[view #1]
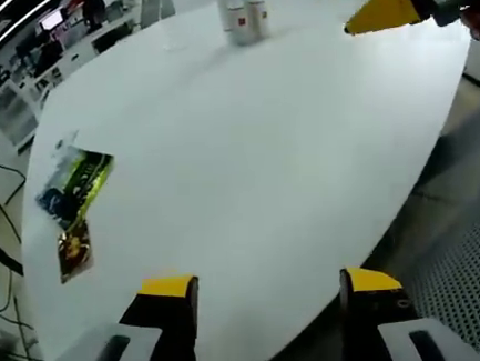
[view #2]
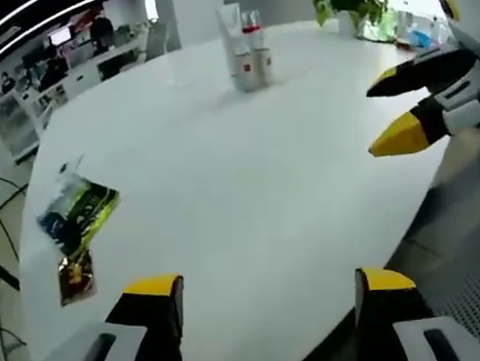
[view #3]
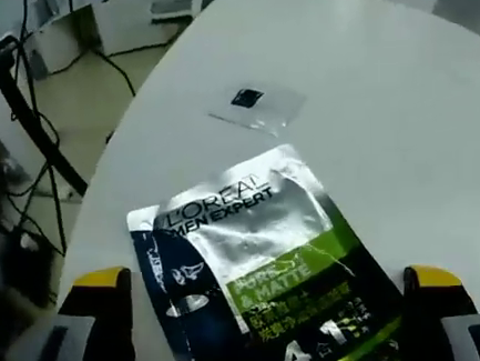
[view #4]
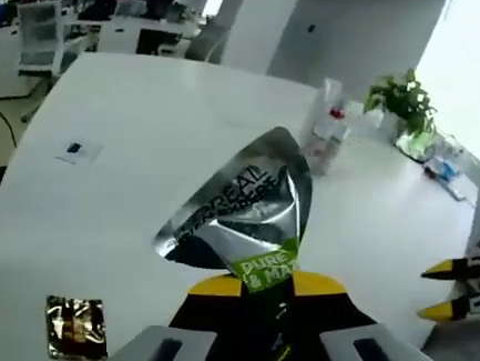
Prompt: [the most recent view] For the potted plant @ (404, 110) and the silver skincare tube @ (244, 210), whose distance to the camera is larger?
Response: The potted plant.

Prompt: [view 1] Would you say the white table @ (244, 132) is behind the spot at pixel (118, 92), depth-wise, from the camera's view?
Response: No.

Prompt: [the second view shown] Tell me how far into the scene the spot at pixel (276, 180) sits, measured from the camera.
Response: 0.269 m.

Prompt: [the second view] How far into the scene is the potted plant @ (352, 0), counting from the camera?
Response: 0.753 m.

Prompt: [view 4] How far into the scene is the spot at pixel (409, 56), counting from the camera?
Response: 1.816 m.

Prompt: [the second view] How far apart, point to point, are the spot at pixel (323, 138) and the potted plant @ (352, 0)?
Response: 0.960 m.

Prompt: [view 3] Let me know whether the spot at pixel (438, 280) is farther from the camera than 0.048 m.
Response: Yes.

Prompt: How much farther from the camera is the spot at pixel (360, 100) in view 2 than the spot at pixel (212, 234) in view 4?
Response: 0.273 m.

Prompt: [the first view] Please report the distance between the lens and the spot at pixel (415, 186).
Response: 0.168 m.

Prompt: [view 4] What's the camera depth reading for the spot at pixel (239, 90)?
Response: 0.773 m.

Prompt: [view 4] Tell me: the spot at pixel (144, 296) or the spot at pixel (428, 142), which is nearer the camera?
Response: The spot at pixel (144, 296).

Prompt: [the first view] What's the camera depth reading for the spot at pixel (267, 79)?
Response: 0.312 m.

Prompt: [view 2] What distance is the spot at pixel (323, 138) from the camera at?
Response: 0.312 m.

